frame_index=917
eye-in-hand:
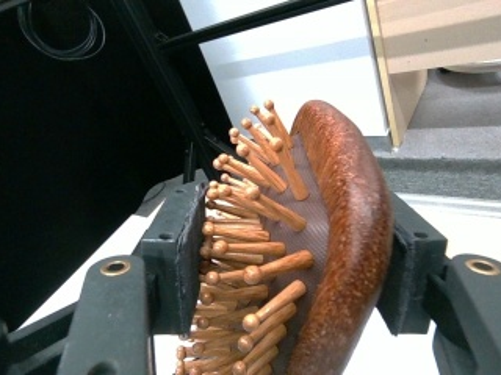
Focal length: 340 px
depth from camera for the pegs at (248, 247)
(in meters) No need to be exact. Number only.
0.1

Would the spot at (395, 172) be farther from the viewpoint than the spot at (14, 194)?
Yes.

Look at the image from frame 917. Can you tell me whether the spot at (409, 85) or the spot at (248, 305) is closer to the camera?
spot at (248, 305)

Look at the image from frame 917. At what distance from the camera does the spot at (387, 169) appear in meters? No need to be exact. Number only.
1.3

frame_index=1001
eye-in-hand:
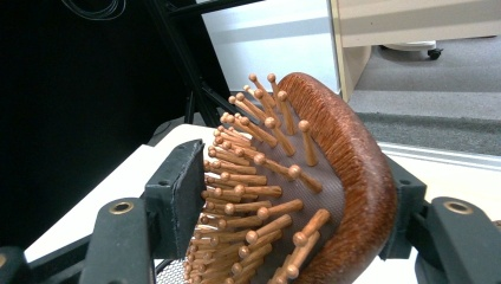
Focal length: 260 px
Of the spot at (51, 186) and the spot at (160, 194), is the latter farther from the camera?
No.

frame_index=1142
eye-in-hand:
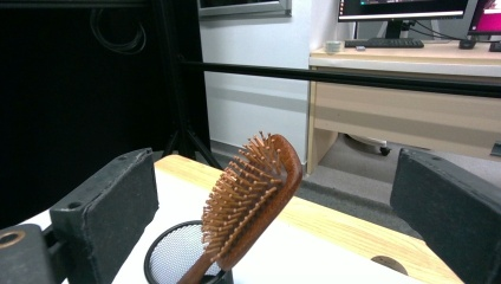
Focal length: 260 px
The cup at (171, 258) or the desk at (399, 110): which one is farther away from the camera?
desk

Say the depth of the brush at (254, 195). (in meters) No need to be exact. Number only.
0.2

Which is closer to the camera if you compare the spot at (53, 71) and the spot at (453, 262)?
spot at (453, 262)

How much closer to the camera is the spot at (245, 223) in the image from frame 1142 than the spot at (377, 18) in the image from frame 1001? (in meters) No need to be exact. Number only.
0.9

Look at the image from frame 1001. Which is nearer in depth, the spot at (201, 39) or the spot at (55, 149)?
spot at (55, 149)

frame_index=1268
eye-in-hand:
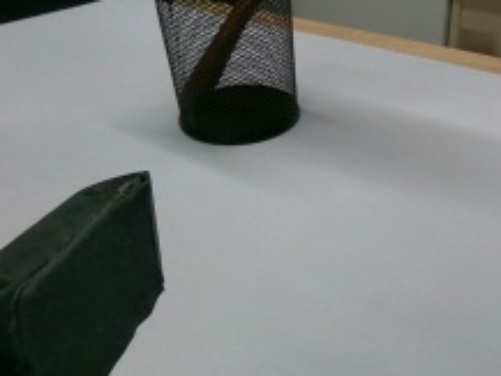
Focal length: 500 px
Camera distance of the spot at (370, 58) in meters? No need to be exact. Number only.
0.4

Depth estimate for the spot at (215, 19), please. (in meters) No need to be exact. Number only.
0.3

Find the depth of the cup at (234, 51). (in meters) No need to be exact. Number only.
0.3

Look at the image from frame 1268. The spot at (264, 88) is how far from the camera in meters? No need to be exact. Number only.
0.3

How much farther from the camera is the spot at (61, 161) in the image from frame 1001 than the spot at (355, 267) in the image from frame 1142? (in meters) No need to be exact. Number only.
0.8

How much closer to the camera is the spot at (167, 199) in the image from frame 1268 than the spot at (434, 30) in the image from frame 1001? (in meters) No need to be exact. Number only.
0.7

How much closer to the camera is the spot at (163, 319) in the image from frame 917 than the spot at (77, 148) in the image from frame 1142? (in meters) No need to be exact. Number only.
1.2

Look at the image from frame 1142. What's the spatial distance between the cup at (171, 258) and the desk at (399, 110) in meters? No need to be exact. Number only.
1.3

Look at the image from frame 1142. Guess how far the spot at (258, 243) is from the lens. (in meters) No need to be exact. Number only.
0.4

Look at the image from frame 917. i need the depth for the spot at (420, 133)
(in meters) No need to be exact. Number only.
1.4

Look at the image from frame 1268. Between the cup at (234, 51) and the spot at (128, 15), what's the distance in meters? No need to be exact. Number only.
0.4

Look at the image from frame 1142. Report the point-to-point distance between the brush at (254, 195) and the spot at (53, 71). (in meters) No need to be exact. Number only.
1.3

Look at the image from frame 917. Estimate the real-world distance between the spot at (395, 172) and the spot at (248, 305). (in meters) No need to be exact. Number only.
1.4

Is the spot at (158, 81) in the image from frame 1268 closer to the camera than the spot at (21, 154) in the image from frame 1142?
Yes.

